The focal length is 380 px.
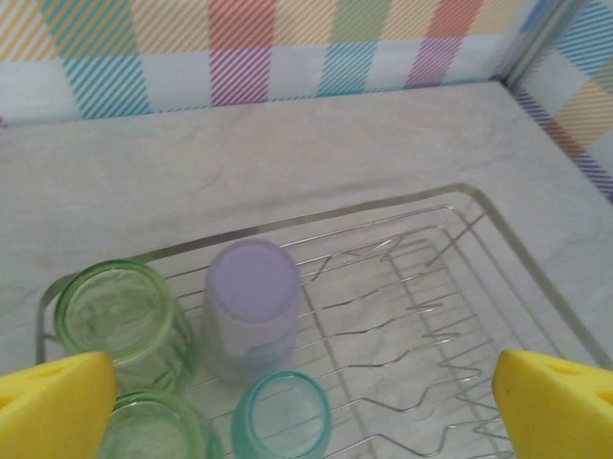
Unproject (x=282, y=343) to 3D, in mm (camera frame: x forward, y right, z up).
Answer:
(262, -13, -79)

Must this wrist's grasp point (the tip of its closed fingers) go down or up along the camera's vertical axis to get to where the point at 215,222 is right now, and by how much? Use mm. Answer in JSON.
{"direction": "up", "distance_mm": 45}

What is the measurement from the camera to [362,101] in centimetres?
61.4

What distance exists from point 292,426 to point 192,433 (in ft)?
0.222

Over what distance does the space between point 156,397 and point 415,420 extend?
0.874 ft

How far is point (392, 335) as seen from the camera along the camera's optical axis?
0.401 meters

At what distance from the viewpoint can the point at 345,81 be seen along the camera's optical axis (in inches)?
24.35

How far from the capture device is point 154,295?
0.702ft

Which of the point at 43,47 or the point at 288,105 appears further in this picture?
the point at 288,105

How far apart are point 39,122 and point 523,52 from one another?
2.706ft

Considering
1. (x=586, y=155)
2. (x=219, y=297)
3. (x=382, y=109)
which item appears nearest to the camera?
(x=219, y=297)

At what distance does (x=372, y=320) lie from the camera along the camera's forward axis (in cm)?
40.6

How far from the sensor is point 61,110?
48.2 centimetres

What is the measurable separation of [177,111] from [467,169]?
1.431 feet

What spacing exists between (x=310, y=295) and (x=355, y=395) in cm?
10.9

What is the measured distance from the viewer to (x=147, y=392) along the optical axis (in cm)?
18.9

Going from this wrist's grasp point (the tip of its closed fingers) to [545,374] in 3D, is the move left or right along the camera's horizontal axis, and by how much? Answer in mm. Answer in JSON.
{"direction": "right", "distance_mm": 49}

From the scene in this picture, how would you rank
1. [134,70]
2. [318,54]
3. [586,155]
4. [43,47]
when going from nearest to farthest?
1. [43,47]
2. [134,70]
3. [318,54]
4. [586,155]

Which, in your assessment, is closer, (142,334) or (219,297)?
(142,334)

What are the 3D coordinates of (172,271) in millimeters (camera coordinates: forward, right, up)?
(398, -136, -43)

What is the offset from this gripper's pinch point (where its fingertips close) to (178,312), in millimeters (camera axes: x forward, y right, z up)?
(135, -75, -14)

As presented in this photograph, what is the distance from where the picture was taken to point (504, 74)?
753 mm

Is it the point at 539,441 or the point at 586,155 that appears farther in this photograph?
the point at 586,155

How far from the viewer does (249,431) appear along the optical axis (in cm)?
21.9

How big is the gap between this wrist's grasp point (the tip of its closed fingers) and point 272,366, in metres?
0.215

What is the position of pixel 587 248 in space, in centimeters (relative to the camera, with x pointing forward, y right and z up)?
(52.1, 40.1, -2.4)

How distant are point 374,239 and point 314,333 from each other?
0.478 ft
